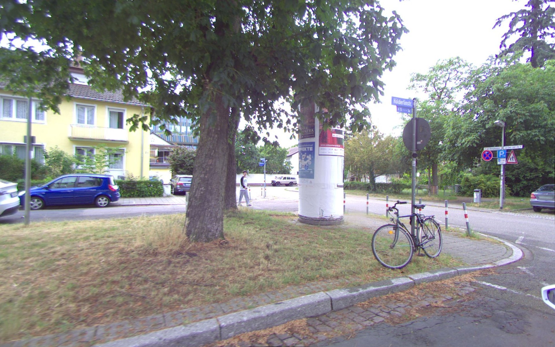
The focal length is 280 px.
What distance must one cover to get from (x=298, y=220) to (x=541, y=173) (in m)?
26.2

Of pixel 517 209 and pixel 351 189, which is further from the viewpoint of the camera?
pixel 351 189

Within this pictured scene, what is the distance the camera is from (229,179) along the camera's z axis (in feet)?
31.2

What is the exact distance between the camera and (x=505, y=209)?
47.4ft

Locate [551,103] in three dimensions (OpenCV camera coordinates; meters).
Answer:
(14.70, -3.77, 15.38)

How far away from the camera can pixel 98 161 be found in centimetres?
1924

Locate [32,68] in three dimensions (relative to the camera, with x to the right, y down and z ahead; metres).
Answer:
(-4.59, -1.90, 5.29)

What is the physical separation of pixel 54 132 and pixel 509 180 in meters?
36.8

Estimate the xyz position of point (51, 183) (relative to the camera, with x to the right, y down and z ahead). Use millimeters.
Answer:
(-10823, 362, 13500)

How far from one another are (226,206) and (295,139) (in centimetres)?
297

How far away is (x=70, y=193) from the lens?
13.8 metres

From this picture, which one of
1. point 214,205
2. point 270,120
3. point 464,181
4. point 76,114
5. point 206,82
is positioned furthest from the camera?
point 464,181

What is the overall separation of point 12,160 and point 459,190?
33439 millimetres

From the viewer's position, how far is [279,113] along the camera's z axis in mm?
7476

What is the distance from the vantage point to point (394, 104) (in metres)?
5.17

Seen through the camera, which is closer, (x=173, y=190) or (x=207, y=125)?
(x=207, y=125)

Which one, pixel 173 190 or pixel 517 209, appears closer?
pixel 517 209

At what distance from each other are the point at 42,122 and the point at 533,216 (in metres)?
28.2

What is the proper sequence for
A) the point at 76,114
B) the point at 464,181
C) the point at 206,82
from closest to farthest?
the point at 206,82
the point at 76,114
the point at 464,181

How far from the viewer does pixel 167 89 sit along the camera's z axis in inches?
206

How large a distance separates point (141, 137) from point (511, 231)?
23048mm

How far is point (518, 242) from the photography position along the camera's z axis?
21.6 ft

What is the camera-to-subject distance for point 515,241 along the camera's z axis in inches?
263
